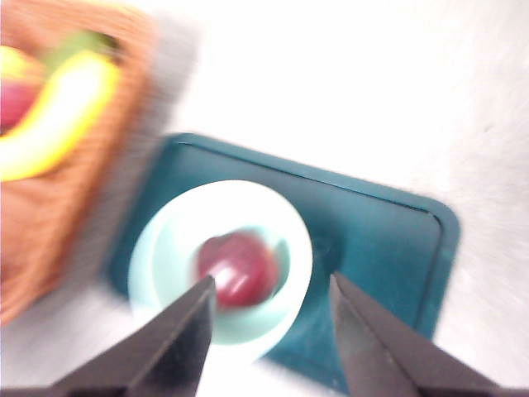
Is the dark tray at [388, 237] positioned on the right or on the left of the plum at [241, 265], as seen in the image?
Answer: right
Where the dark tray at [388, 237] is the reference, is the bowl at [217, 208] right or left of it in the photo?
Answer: left
